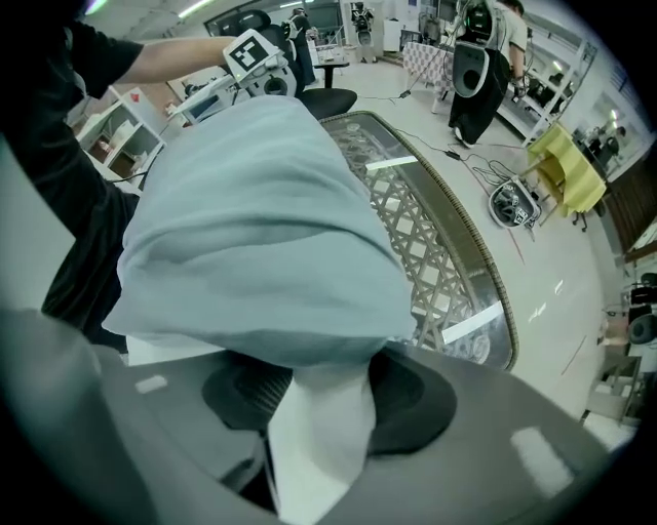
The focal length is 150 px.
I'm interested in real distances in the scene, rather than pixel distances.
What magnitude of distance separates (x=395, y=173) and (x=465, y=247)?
0.177 meters

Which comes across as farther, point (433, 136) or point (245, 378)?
point (433, 136)

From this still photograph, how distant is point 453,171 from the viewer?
0.942m

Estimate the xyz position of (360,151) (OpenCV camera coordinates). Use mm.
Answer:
(71, -236, 280)

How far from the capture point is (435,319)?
17.8 centimetres

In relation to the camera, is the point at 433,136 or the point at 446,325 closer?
the point at 446,325

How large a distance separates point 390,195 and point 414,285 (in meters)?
0.154

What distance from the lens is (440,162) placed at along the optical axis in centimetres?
98.6

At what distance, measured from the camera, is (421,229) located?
21.5cm

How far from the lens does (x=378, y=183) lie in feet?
0.828

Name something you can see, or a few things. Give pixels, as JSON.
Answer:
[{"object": "white pillow", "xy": [257, 236]}]

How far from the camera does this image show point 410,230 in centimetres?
21.9

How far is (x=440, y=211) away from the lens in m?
0.213

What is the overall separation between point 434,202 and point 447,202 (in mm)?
22

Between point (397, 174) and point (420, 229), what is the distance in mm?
117

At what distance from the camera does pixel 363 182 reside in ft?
0.848

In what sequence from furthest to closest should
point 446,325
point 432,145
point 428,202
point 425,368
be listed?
point 432,145, point 428,202, point 446,325, point 425,368

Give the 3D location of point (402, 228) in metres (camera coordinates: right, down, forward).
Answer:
(0.117, -0.054, 0.222)
